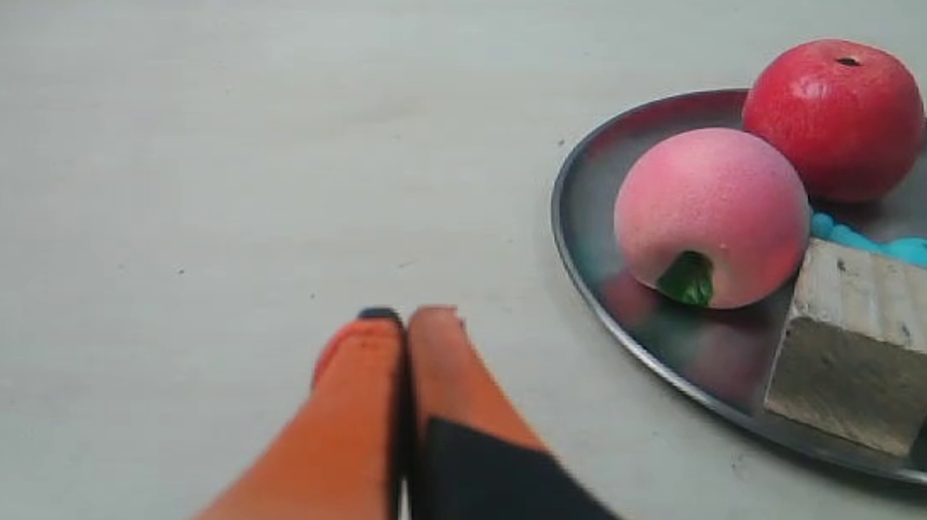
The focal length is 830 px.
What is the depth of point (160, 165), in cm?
47.0
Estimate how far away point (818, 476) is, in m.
0.300
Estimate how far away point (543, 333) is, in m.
0.358
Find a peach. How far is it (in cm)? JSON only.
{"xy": [711, 208], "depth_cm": 33.7}
